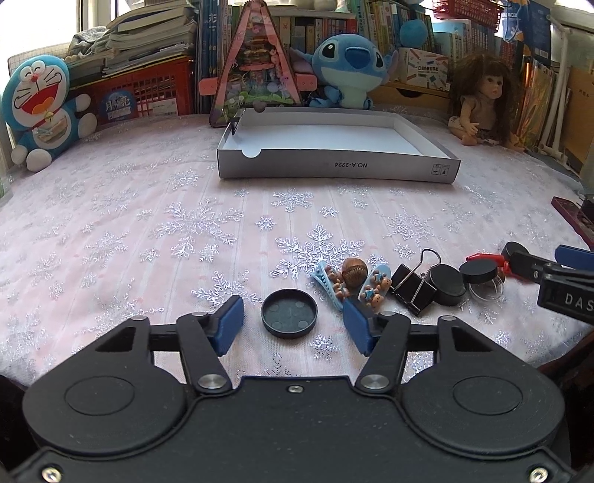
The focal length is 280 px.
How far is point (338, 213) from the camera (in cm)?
25.9
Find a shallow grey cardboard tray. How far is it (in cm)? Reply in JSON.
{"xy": [277, 141], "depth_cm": 40.3}
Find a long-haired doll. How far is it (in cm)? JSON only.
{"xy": [483, 86], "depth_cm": 45.7}
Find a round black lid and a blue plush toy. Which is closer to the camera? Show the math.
Round black lid: pixel (289, 312), depth ≈ 16.7 cm
Blue plush toy: pixel (345, 62), depth ≈ 43.4 cm
Compare the depths: 16.7 < 43.4
Answer: round black lid
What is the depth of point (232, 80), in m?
0.456
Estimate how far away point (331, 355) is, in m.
0.146
